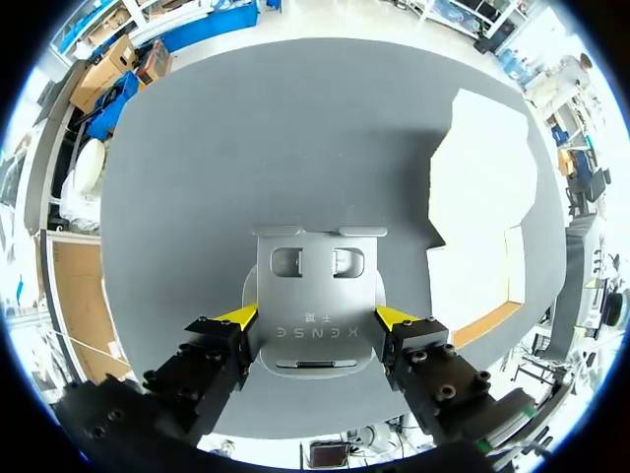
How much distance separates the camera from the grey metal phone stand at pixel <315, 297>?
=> approximately 0.100 metres
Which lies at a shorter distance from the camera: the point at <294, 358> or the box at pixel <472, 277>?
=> the point at <294, 358>
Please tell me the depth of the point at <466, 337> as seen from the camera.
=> approximately 0.216 metres
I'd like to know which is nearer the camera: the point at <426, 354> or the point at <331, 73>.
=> the point at <426, 354>
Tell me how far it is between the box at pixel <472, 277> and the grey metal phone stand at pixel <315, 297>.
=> approximately 0.280 metres
